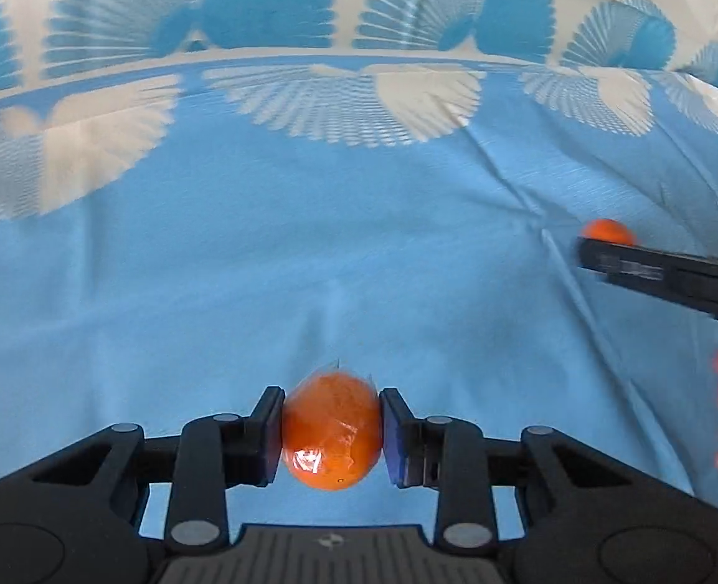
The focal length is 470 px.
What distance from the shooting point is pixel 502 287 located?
0.29 m

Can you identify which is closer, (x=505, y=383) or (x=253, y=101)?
(x=505, y=383)

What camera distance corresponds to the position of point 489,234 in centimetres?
32.1

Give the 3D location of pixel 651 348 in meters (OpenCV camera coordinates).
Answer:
(0.209, 0.040, 0.282)

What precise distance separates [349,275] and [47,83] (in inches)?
13.10

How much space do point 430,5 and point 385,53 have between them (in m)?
0.08

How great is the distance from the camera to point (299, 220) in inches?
12.00

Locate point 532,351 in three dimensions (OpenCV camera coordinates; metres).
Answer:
(0.107, 0.036, 0.269)

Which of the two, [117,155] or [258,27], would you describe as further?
[258,27]

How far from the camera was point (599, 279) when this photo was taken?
1.024 feet

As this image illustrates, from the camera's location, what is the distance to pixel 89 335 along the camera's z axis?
0.768ft

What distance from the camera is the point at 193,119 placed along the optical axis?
352mm

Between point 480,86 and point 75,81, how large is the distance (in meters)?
0.40

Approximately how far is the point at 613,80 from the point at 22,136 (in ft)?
2.26

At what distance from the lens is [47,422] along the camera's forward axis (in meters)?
0.20

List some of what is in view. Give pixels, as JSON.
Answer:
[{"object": "mandarin", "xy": [604, 231]}]

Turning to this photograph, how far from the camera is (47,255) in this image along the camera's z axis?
25.8 cm
